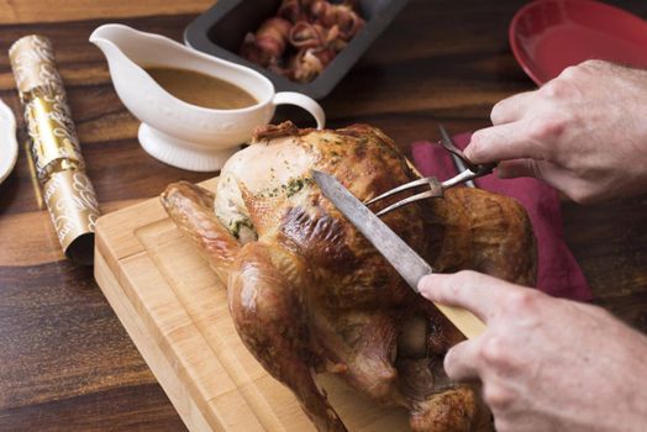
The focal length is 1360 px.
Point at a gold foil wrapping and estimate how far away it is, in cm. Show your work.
Location: (56, 147)
Endpoints: (26, 36), (85, 263)
Size in pixels = √((85 - 26)² + (263 - 36)²) = 235 px
Physical size ≈ 20.3 cm
Distance = focal length · physical size / size in pixels = 1360 · 20.3 / 235 = 117.5 cm
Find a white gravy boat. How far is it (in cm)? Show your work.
Location: (182, 117)
Endpoints: (90, 41), (320, 127)
Size in pixels = √((320 - 90)² + (127 - 41)²) = 246 px
Physical size ≈ 21.5 cm
Distance = focal length · physical size / size in pixels = 1360 · 21.5 / 246 = 118.9 cm
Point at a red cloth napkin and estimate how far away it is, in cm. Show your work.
Location: (537, 209)
Endpoints: (420, 141), (592, 295)
Size in pixels = √((592 - 420)² + (295 - 141)²) = 231 px
Physical size ≈ 20.6 cm
Distance = focal length · physical size / size in pixels = 1360 · 20.6 / 231 = 121.3 cm
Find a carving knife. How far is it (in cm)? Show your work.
Location: (393, 248)
Endpoints: (314, 170), (478, 335)
Size in pixels = √((478 - 314)² + (335 - 170)²) = 233 px
Physical size ≈ 16.1 cm
Distance = focal length · physical size / size in pixels = 1360 · 16.1 / 233 = 94.0 cm
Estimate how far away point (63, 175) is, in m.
1.157
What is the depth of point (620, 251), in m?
1.245
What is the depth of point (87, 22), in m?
1.371
